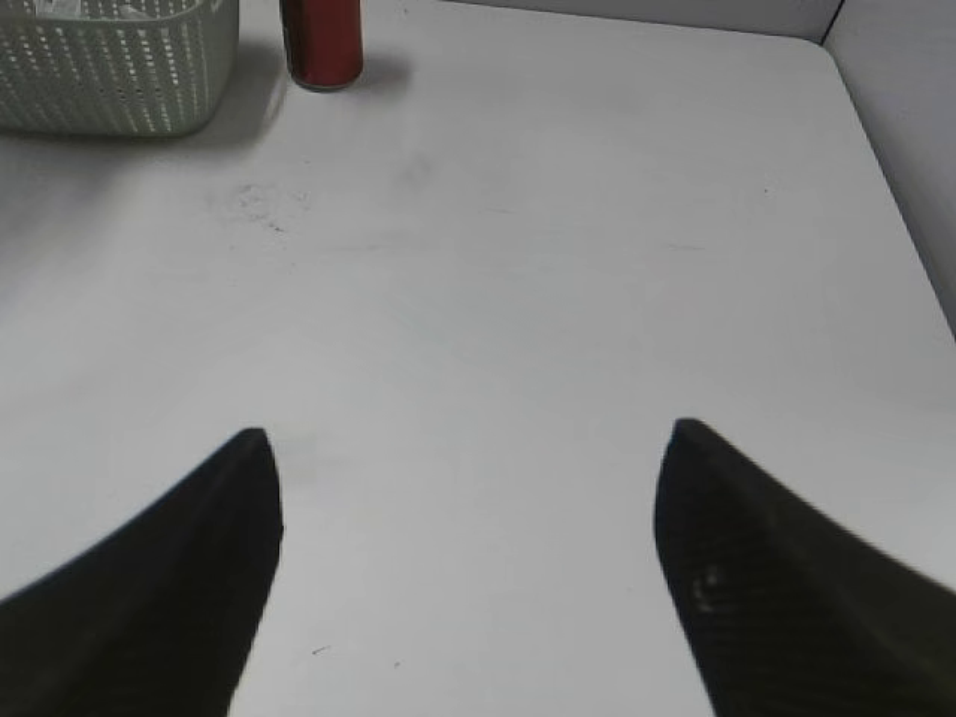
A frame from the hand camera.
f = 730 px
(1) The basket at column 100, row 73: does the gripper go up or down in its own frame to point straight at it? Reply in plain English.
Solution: In the gripper frame, the vertical direction toward the basket at column 100, row 73 is up.
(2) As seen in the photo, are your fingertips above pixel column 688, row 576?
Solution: Yes.
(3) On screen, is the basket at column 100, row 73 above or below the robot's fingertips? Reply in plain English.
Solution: In the image, the basket at column 100, row 73 is above the robot's fingertips.
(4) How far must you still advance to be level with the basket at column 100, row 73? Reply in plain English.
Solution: The along-axis distance from the fingertips to the basket at column 100, row 73 works out to 35.9 cm.
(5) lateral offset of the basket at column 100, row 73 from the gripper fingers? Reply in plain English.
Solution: Centering the tool tip on the basket at column 100, row 73 calls for a sideways translation of 21.0 cm left.
